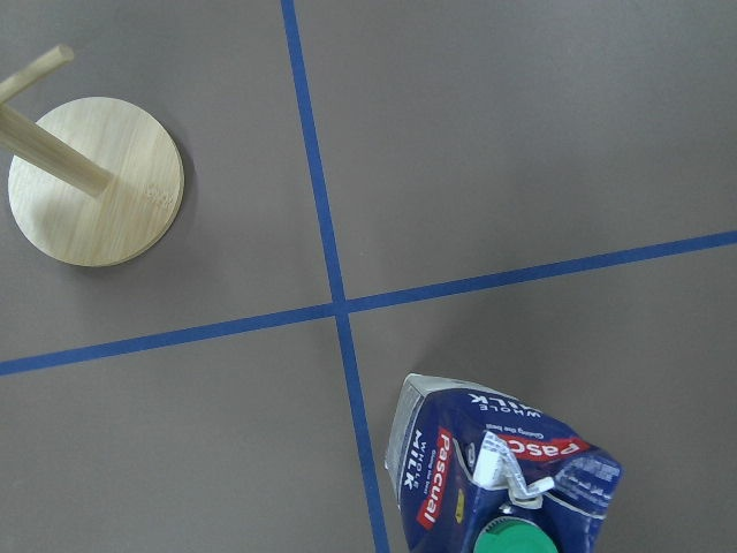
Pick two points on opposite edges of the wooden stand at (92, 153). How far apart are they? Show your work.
Actual span ≈ 12.3 cm
Opposite edges: (10, 207), (150, 116)
Apparent span = sqrt((150 - 10)^2 + (207 - 116)^2) = 167 px
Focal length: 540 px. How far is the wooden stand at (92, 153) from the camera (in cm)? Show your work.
Distance = focal length * actual span / apparent span = 540 * 12.3 / 167 = 39.8 cm
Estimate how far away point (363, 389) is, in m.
0.397
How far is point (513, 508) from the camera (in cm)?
21.2
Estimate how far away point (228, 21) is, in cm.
42.6
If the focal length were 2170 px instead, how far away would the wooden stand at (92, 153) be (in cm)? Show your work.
Distance = focal length * actual span / apparent span = 2170 * 12.3 / 167 = 159.8 cm
